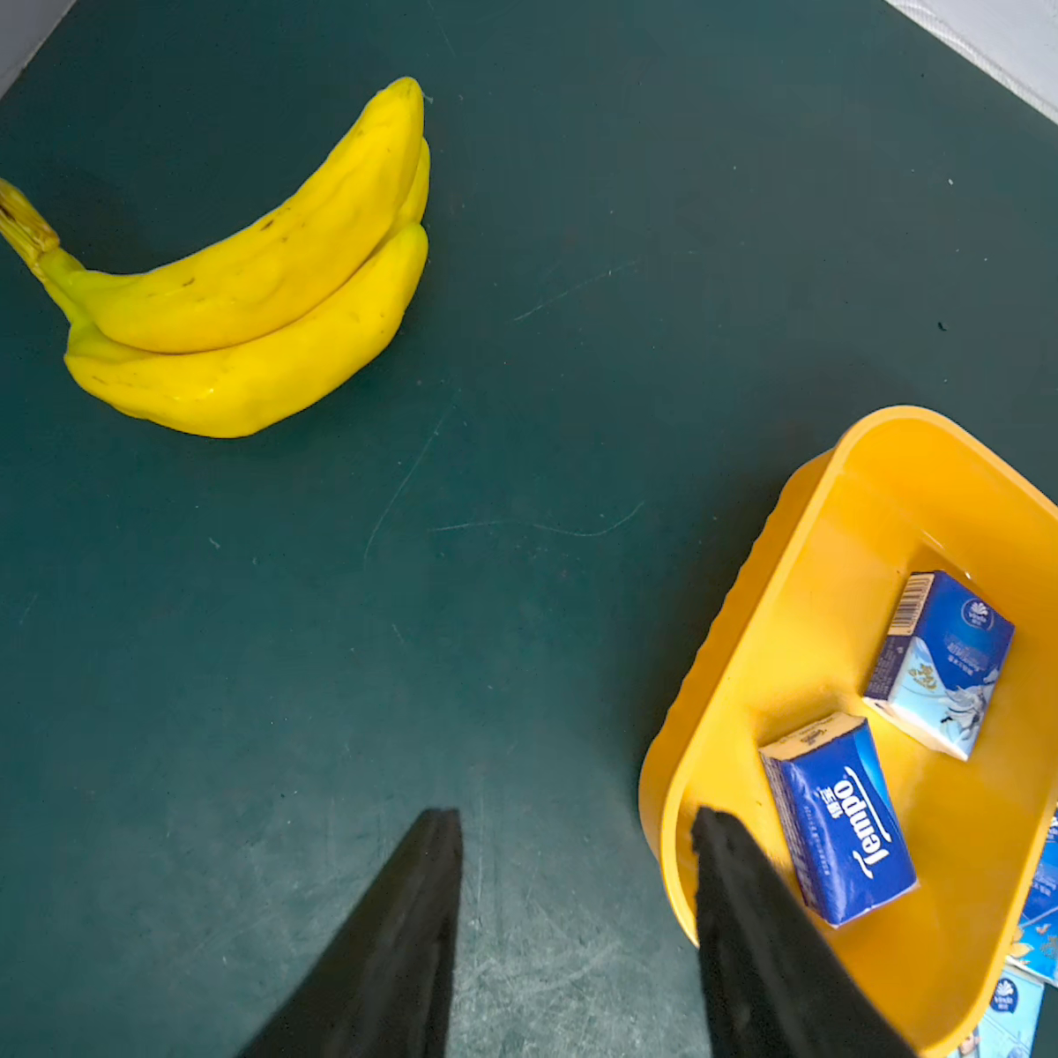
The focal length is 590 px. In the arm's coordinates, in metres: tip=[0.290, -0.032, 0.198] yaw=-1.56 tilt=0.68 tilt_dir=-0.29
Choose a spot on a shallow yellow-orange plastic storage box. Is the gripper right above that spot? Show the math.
Shallow yellow-orange plastic storage box: at (909, 497)
Spot straight below the gripper: (487, 706)
Error right in the image ~ 0.227 m
Error up in the image ~ 0.099 m
Image right, in the arm's axes = (cos(yaw), sin(yaw)) = (cos(-1.56), sin(-1.56)) = (0.011, -1.000)
Image up, in the arm's axes = (-sin(yaw), cos(yaw)) = (1.000, 0.011)
Move = error right * image right + error up * image up = 0.227 * (0.011, -1.000) + 0.099 * (1.000, 0.011) = (0.101, -0.226) m
Goal = tip + move = (0.290, -0.032) + (0.101, -0.226) = (0.391, -0.258) m
Length of the move = sqrt(0.101**2 + (-0.226)**2) = 0.248 m
Lined up (within 0.02 m)? 0.248 >= 0.02, so no
